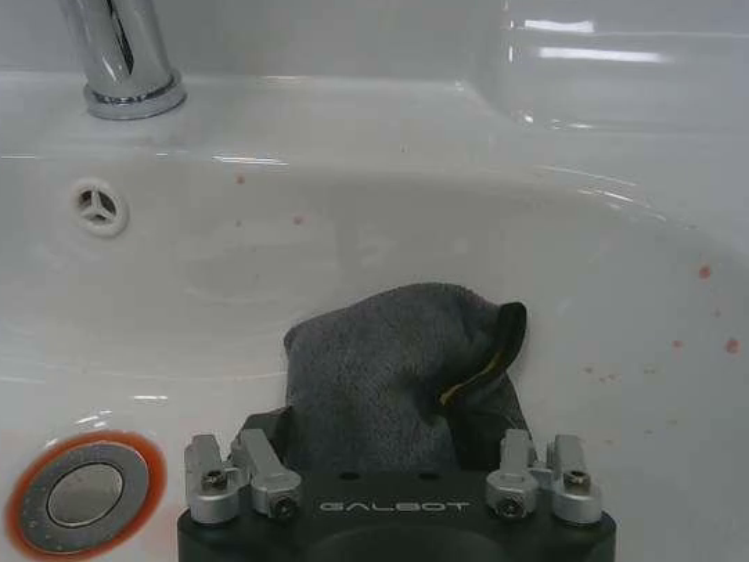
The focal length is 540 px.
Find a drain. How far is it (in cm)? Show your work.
Location: (101, 212)
Edges: (74, 184), (121, 231)
Apparent size = sqrt((121 - 74)^2 + (231 - 184)^2) = 66 px
Real size ≈ 3.0 cm
Depth = focal length * real size / apparent size = 540 * 3.0 / 66 = 24.5 cm
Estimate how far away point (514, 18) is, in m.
0.268
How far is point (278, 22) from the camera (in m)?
0.287
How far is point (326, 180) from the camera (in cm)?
24.1
